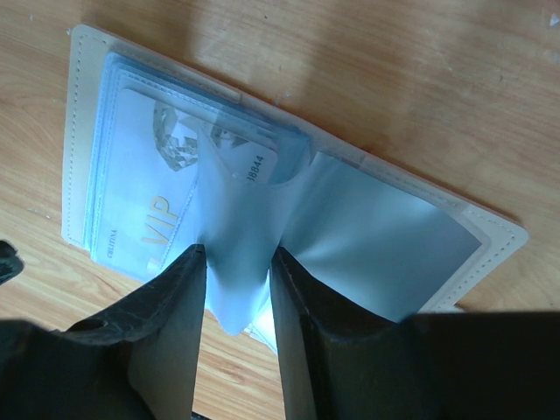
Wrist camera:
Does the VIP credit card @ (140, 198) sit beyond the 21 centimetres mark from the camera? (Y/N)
N
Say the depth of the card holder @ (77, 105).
13.1 centimetres
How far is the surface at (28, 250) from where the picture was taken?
18.7 centimetres
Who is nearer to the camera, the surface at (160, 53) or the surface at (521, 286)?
the surface at (160, 53)
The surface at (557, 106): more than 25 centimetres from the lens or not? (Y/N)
N
